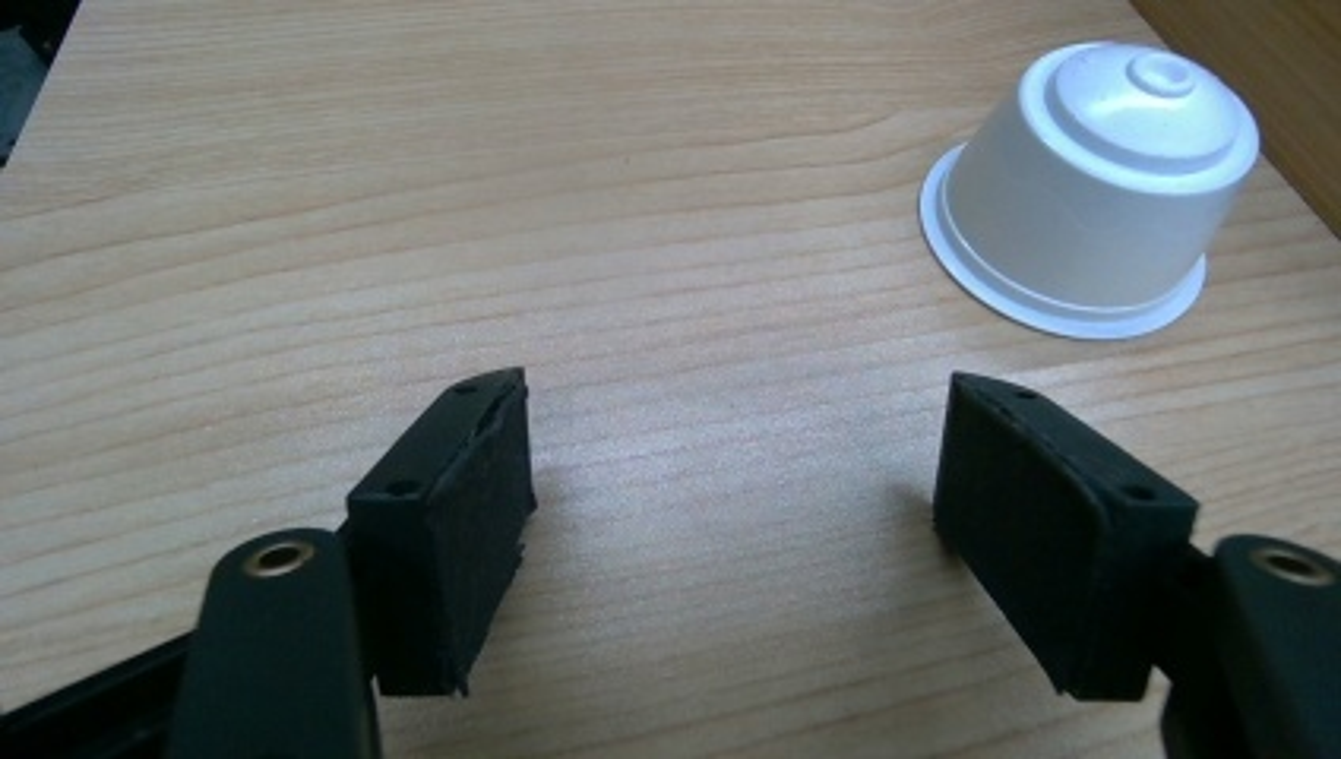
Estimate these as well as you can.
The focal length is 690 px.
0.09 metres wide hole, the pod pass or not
Yes.
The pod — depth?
About 0.109 metres.
